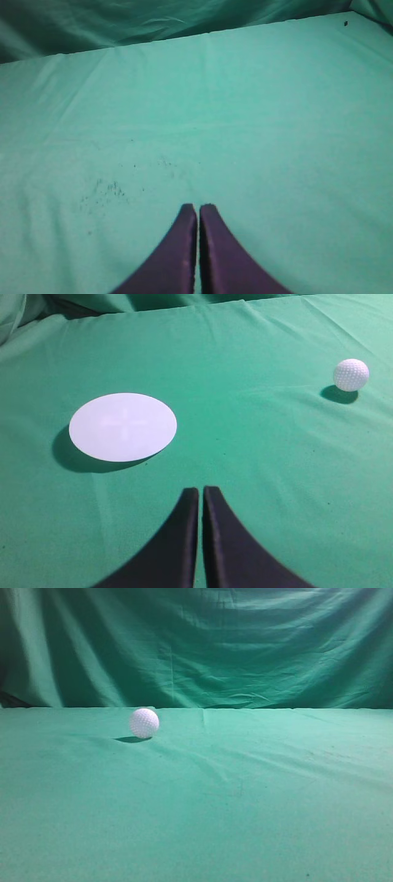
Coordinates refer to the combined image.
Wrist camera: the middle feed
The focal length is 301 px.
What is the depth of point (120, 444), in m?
0.297
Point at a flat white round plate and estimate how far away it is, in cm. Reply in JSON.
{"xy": [122, 426], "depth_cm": 31.8}
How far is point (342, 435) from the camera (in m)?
0.305
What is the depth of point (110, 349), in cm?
46.6
